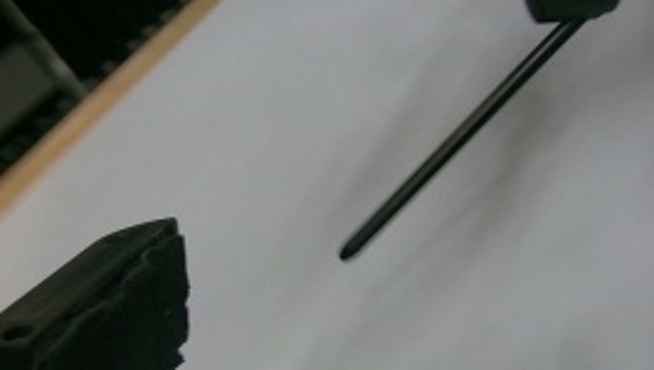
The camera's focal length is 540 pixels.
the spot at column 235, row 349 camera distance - 22.8 centimetres
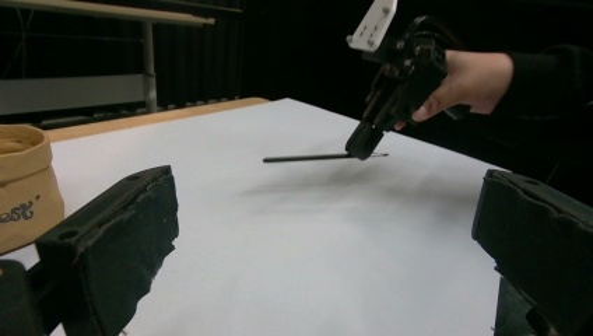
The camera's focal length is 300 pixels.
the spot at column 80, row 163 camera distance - 34.9 centimetres
